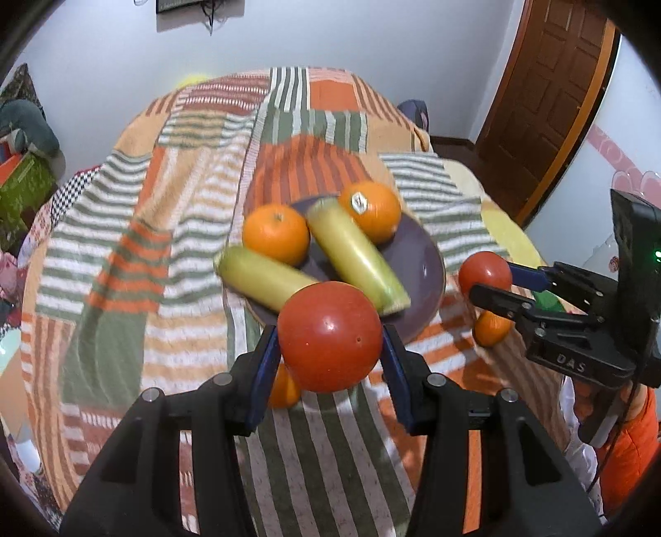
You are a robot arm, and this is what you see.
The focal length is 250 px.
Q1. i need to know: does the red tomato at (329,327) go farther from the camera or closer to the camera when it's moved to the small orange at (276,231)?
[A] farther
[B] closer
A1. A

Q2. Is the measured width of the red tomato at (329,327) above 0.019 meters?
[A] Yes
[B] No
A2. A

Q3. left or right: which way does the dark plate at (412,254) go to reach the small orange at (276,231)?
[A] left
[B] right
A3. A

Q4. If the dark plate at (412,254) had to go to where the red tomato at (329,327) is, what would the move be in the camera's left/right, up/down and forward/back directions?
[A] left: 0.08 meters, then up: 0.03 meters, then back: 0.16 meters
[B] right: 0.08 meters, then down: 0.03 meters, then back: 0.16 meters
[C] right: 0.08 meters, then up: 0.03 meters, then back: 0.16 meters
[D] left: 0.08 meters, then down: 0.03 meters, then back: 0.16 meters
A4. D

